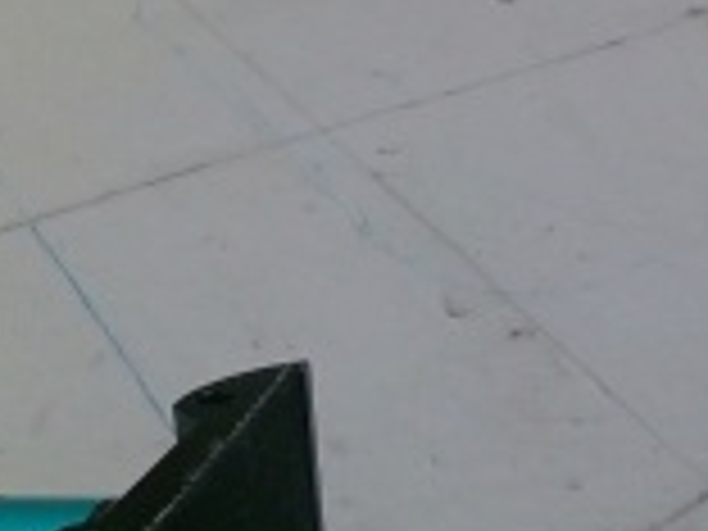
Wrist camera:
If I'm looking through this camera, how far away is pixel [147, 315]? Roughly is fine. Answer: Roughly 19 cm.
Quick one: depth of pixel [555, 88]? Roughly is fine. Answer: Roughly 25 cm.
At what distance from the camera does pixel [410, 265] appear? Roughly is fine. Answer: Roughly 20 cm.
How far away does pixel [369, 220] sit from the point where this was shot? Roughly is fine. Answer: Roughly 21 cm.
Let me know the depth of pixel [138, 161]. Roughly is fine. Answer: Roughly 23 cm.
